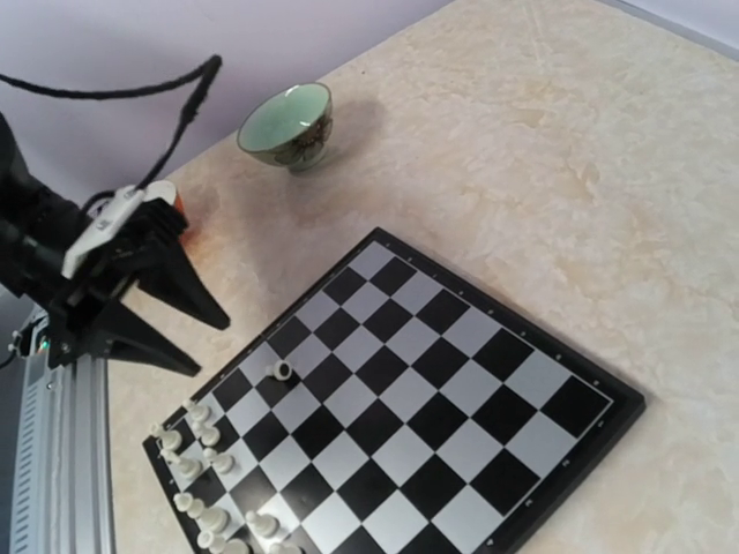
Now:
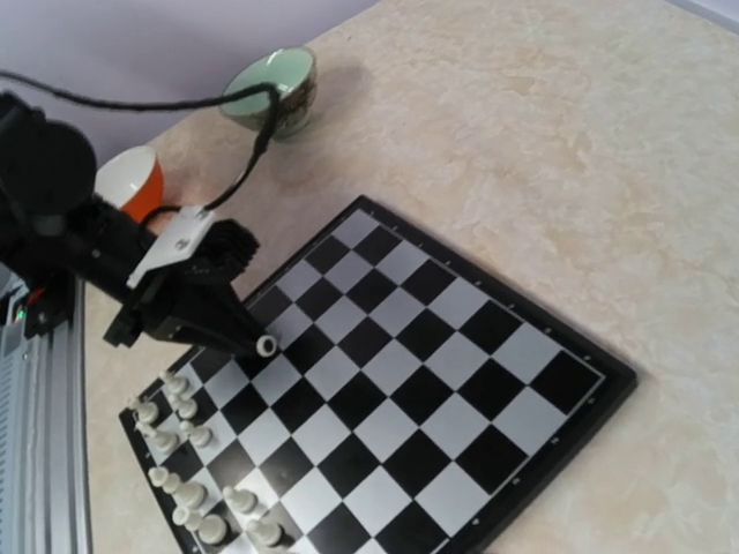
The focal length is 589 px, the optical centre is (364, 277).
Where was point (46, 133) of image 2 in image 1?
moved
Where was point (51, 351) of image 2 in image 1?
[74, 381]
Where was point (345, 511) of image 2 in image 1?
[364, 534]
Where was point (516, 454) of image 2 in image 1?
[529, 476]
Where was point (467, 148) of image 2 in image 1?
[478, 180]
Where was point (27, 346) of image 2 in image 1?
[51, 376]
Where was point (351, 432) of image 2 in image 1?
[369, 457]
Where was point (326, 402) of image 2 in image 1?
[344, 429]
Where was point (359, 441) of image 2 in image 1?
[377, 466]
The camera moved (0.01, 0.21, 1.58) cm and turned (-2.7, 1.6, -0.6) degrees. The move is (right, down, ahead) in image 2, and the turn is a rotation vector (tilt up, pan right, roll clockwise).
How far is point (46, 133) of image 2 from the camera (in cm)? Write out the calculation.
Match in image 1: it moved, so can't triangulate
Depth ≈ 30.8 cm
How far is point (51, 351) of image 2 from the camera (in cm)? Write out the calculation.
Match in image 1: (74, 381)
Lens distortion: too large to triangulate
Depth ≈ 58.9 cm
